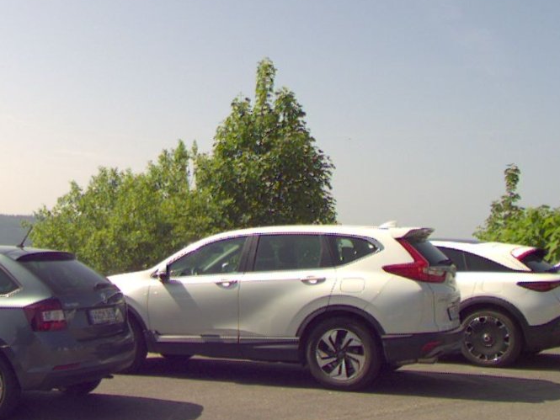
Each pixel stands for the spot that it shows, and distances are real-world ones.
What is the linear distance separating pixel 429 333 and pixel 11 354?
13.3ft

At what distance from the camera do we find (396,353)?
28.1 feet

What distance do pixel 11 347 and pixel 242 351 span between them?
3190 mm

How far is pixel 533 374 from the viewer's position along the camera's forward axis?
9.95 metres

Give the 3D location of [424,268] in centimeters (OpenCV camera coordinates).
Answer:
(134, 55, 867)

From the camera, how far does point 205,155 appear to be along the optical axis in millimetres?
18247

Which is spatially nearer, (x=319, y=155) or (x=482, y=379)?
(x=482, y=379)

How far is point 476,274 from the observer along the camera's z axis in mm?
11000

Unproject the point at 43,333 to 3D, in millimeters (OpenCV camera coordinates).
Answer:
(-1886, 962, 6501)

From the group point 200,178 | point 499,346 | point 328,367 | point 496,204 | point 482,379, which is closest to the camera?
point 328,367

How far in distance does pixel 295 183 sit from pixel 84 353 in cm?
1035

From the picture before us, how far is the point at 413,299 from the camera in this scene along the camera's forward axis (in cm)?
861

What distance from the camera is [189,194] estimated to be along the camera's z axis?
1610cm

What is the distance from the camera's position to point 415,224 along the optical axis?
9.06 metres

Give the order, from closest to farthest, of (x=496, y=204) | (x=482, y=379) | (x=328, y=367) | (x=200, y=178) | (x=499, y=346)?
1. (x=328, y=367)
2. (x=482, y=379)
3. (x=499, y=346)
4. (x=200, y=178)
5. (x=496, y=204)

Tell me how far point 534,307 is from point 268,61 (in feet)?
29.2

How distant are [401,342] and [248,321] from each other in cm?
157

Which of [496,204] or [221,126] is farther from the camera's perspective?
[496,204]

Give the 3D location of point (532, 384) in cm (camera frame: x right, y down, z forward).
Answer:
(245, 169, 917)

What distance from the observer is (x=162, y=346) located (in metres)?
9.39

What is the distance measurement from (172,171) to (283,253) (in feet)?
31.8

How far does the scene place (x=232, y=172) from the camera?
55.0 ft

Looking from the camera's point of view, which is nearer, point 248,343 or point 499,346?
point 248,343
